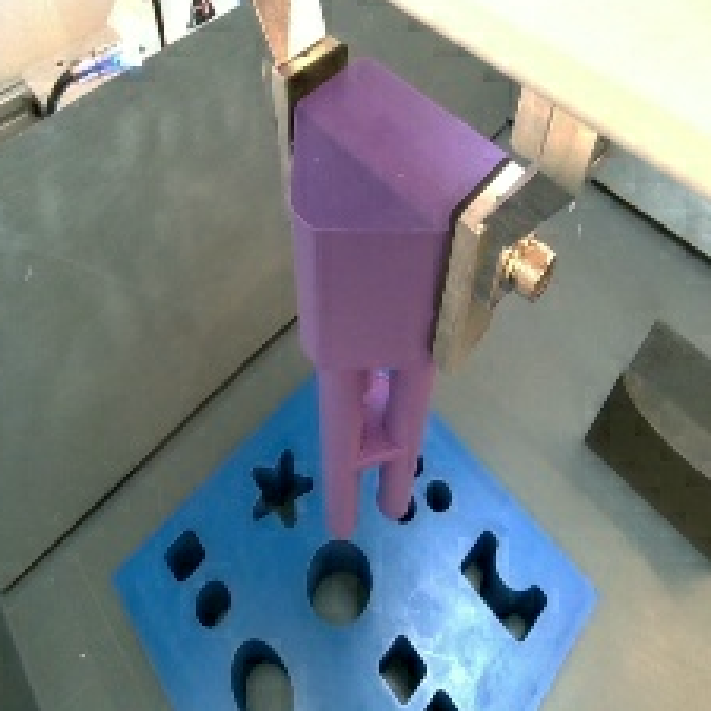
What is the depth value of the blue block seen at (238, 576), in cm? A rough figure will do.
The camera is 32 centimeters from the blue block seen at (238, 576).
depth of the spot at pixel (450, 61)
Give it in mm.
The camera is 558 millimeters from the spot at pixel (450, 61).
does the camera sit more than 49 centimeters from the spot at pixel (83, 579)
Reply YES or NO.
NO
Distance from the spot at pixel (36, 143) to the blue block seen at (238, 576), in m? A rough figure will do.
Roughly 0.27 meters.
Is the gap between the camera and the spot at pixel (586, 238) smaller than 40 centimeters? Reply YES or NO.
NO
